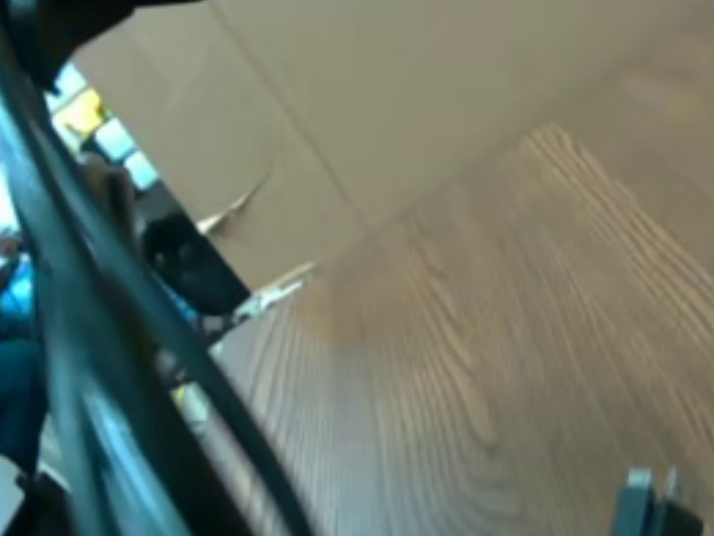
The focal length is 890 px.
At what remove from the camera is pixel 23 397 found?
2.029 meters

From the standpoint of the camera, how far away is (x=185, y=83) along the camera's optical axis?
91.3 centimetres

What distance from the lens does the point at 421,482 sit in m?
0.548

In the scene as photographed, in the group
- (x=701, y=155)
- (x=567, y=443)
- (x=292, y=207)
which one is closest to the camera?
(x=567, y=443)

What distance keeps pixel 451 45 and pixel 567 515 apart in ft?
1.893

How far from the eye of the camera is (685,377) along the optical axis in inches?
18.73

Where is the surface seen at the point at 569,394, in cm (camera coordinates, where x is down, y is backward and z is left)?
(7.6, -52.8, -12.9)

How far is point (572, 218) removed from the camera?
0.713 metres

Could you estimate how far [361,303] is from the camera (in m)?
0.833

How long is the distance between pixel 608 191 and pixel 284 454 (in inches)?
13.03

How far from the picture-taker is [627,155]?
0.744 metres

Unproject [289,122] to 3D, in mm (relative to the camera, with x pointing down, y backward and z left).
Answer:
(-147, -929, 67)

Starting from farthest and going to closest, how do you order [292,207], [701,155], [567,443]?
[292,207], [701,155], [567,443]

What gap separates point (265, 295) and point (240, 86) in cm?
22.5

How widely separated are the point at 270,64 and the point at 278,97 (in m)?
0.033

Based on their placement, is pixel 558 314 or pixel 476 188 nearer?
pixel 558 314

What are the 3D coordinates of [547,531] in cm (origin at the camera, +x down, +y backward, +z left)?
(13.5, -44.4, -9.8)

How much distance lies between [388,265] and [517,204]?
0.466 ft

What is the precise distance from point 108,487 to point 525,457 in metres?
0.431

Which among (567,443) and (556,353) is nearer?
(567,443)

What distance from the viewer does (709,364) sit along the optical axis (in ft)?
1.554

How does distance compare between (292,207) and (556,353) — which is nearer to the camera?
(556,353)

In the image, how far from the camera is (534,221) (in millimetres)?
751
